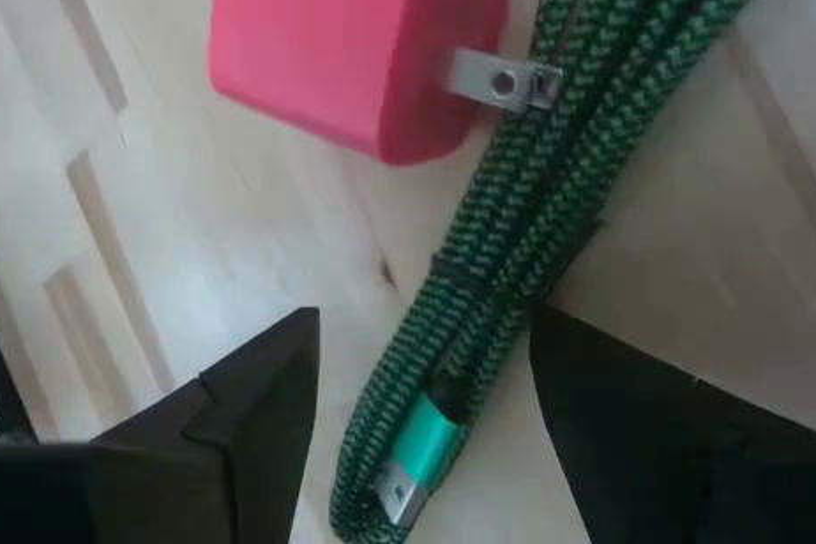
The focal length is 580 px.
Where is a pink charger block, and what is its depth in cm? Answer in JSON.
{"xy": [338, 57], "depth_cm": 8.3}
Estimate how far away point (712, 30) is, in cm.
7.8
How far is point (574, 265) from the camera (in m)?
0.101
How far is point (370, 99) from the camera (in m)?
0.082
